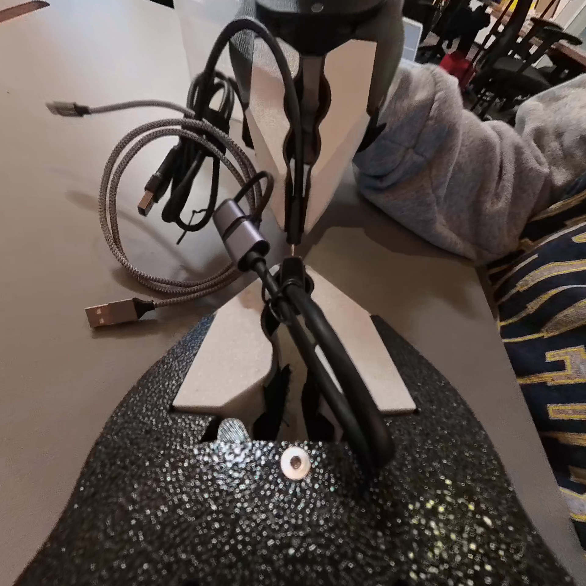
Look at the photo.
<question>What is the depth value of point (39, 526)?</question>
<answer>Approximately 0.104 metres.</answer>
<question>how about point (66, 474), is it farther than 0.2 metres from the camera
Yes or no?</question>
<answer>No.</answer>
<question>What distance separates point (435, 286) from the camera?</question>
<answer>Approximately 0.234 metres.</answer>
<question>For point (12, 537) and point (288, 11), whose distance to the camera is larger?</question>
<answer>Point (288, 11).</answer>
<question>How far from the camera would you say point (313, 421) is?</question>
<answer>Approximately 0.149 metres.</answer>
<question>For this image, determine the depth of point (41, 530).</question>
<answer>Approximately 0.103 metres.</answer>
